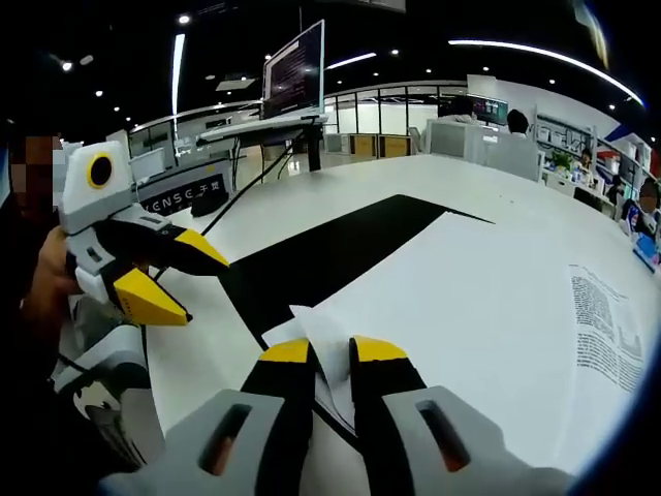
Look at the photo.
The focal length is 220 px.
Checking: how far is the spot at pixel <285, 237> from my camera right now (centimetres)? 25.4 cm
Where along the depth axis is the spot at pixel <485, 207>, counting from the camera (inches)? 12.5 in
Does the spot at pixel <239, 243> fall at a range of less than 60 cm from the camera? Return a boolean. true
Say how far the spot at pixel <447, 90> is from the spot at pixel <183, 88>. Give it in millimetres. 6167 mm
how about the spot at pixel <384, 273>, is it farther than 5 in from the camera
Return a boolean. true
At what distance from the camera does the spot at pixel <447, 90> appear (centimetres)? 372.1 cm
